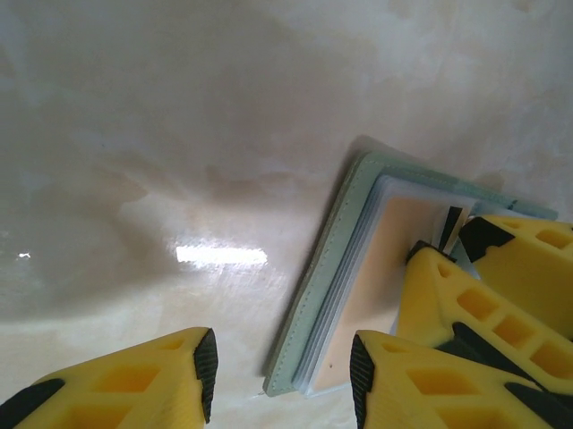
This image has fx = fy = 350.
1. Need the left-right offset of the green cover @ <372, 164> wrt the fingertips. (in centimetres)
For the green cover @ <372, 164>: 3.1 cm to the right.
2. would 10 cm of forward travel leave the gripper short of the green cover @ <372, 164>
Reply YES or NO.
NO.
